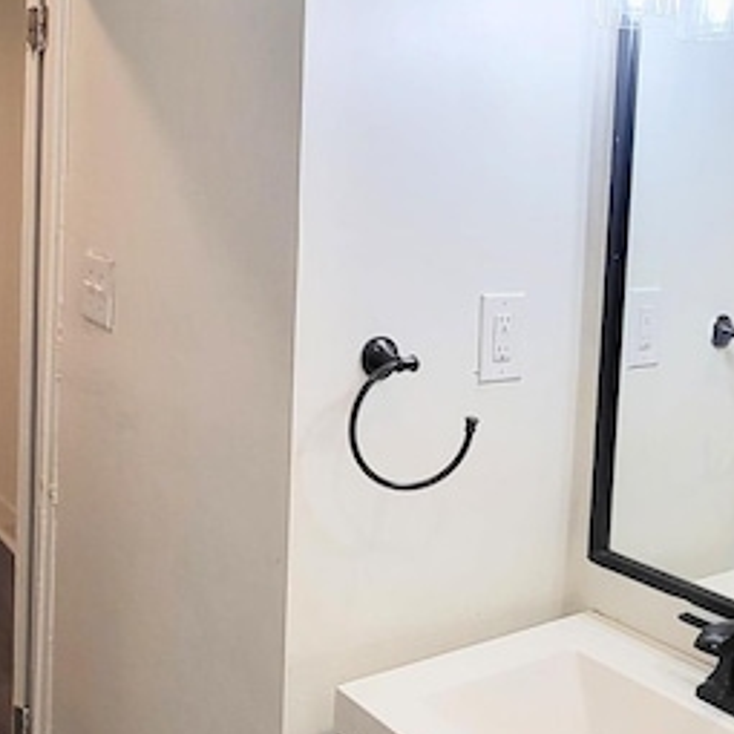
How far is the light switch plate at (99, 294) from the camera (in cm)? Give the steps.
Endpoints: (98, 255), (98, 330)
Actual size ≈ 14.2 cm
Apparent size = 330 − 255 = 75 px
Focal length ≈ 940 px
Depth = focal length × actual size ÷ apparent size = 940 × 14.2 ÷ 75 = 178.0 cm
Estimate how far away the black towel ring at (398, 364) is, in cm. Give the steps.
Endpoints: (391, 338), (391, 493)
Actual size ≈ 20.5 cm
Apparent size = 493 − 338 = 155 px
Depth = focal length × actual size ÷ apparent size = 940 × 20.5 ÷ 155 = 124.3 cm
